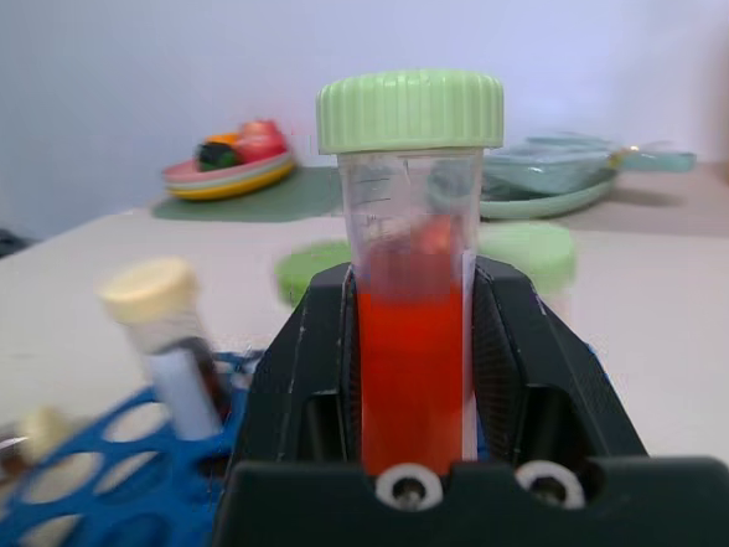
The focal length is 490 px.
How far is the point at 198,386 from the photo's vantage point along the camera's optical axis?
0.623ft

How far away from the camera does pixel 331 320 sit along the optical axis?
0.252ft

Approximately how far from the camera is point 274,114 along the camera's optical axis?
0.763 metres

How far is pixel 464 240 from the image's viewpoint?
0.083 meters

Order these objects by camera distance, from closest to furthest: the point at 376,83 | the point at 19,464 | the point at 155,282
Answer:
the point at 376,83
the point at 155,282
the point at 19,464

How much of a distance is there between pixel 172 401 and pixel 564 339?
0.533ft

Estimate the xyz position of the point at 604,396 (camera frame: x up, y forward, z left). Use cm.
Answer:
(-1.6, 6.4, -3.2)

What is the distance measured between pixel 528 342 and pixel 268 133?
725 millimetres

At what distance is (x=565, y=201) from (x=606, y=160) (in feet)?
0.169

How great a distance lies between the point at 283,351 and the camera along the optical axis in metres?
0.071

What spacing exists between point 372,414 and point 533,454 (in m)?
0.035

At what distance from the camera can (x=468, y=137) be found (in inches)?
2.94

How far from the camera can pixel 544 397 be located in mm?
65

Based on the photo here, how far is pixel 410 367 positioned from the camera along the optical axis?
8.8 centimetres

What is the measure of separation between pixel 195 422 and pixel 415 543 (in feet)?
0.542

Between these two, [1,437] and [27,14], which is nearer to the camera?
[1,437]

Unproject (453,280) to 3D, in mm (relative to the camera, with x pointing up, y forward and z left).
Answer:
(-1, 84, -15)

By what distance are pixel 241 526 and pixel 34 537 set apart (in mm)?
170

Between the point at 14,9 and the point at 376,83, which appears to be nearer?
the point at 376,83

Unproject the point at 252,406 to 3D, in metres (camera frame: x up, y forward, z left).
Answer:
(-0.018, 0.065, 0.015)

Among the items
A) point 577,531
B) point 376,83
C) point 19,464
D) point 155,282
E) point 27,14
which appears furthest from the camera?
point 27,14

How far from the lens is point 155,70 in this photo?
0.814m

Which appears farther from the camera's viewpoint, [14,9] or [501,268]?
[14,9]
